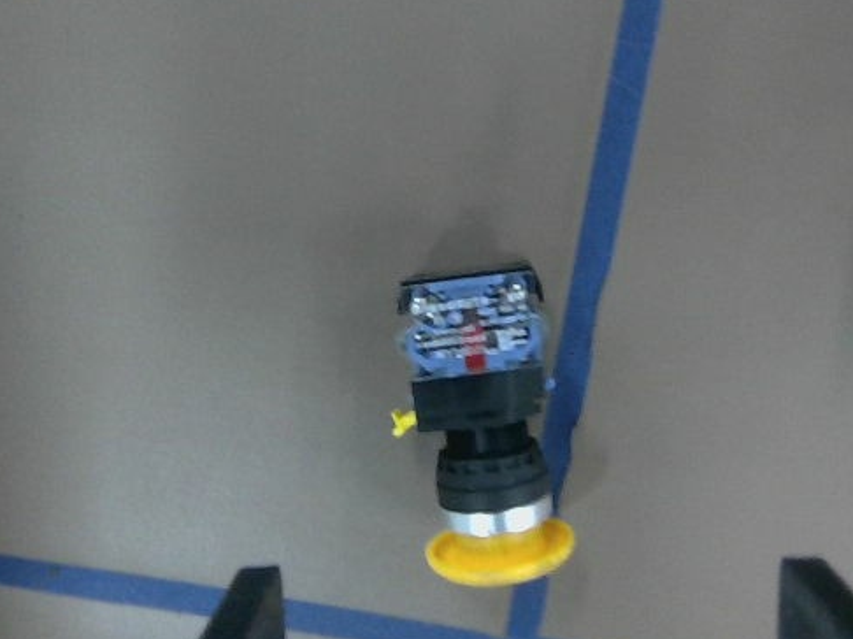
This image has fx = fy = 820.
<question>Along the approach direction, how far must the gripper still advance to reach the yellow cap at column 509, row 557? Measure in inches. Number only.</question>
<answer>1.4</answer>
